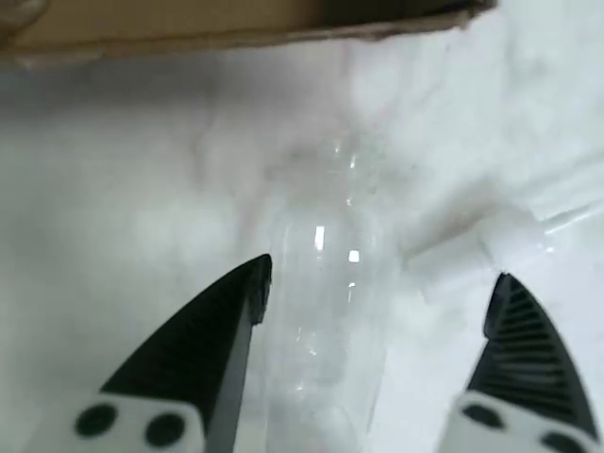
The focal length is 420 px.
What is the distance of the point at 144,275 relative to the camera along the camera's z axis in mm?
168

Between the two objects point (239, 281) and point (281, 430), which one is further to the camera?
point (281, 430)

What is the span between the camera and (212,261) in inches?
6.48

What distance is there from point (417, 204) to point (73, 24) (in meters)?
0.124

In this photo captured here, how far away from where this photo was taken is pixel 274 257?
0.163m

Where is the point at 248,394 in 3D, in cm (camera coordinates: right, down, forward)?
(-2.7, 7.2, 18.5)

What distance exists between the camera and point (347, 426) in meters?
0.188

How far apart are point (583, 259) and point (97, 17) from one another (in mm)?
183

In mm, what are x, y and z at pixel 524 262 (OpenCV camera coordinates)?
(80, 13, 160)

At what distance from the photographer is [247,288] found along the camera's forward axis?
0.122 metres

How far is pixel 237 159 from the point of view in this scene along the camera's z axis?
151mm

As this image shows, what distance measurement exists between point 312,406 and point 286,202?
91 mm

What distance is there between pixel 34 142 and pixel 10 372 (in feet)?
0.357

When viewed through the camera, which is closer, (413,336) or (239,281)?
(239,281)

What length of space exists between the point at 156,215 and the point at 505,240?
129 mm

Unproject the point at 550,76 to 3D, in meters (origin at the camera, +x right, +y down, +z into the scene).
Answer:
(0.078, -0.049, 0.138)

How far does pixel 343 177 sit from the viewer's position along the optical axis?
0.501ft

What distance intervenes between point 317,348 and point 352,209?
6.1 centimetres

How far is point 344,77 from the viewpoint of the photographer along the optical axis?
140 mm

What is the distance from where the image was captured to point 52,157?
0.153 m
